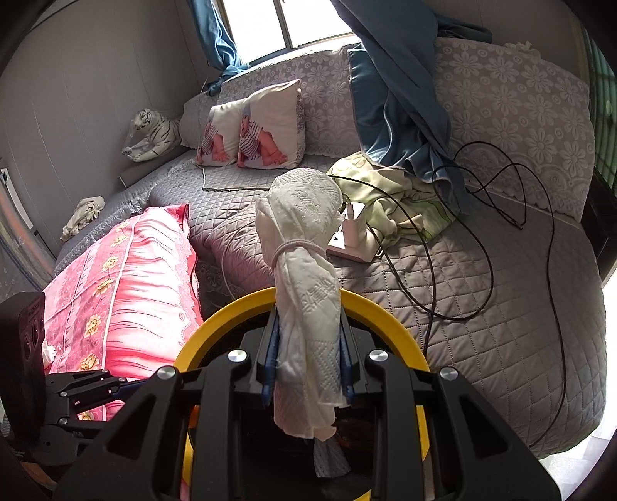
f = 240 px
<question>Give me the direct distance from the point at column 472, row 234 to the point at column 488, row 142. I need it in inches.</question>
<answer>12.7 in</answer>
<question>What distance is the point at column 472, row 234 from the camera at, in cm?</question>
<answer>41.2 cm</answer>
